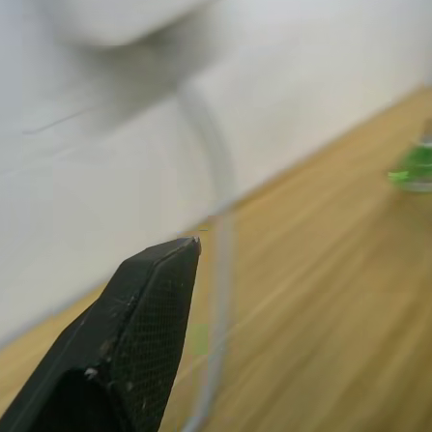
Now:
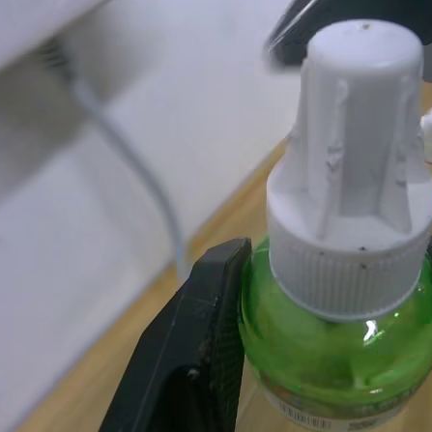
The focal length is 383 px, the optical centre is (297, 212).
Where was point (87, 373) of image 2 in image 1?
hidden
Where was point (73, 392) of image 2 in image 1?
hidden
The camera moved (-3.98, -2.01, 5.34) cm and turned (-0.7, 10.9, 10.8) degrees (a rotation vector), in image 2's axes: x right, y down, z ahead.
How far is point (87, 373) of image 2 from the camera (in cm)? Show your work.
Same point in image 1: hidden, so can't triangulate
Estimated depth ≈ 25.3 cm
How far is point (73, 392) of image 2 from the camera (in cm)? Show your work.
Same point in image 1: hidden, so can't triangulate
Estimated depth ≈ 24.5 cm
